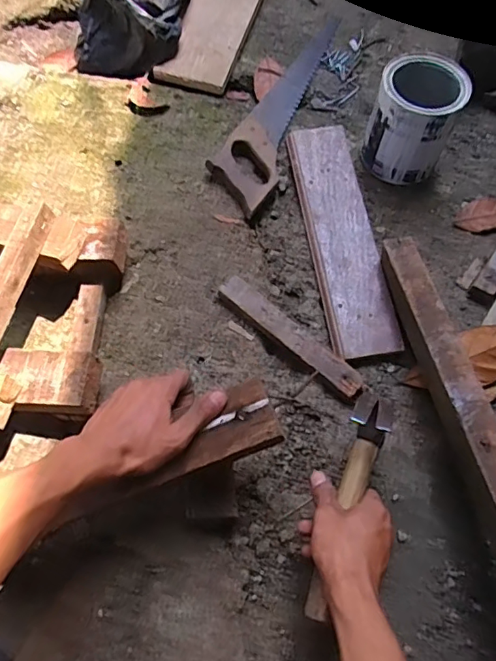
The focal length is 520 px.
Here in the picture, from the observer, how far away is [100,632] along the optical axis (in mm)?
530

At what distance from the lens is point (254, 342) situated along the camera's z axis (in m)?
0.645

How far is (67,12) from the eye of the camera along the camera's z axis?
889 mm

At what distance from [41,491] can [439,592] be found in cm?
42.2

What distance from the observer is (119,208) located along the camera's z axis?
0.713 metres

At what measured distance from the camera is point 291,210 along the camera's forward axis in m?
0.736

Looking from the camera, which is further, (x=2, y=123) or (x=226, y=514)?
(x=2, y=123)

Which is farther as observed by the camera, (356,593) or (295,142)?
(295,142)

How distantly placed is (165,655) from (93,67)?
833 millimetres

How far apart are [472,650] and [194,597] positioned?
0.934 ft

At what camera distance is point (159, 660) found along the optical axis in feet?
1.703

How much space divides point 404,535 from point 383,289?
0.291 meters

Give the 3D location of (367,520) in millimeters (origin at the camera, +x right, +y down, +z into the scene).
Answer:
(104, 167, 457)

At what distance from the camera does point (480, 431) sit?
0.508 meters

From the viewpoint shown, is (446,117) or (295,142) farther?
(295,142)

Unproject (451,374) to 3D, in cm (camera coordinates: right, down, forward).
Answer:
(21.2, 4.6, 54.5)

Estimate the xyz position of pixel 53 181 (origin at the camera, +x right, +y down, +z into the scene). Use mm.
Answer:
(-271, -208, 727)

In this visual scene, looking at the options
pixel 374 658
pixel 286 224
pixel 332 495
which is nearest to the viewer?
pixel 374 658

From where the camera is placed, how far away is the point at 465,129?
779 mm

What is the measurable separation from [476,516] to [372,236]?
0.361m

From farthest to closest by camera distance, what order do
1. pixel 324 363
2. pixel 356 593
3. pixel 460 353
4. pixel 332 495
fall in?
pixel 324 363 > pixel 460 353 > pixel 332 495 > pixel 356 593

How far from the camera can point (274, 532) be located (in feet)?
1.888

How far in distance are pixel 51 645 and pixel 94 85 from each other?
0.750 metres
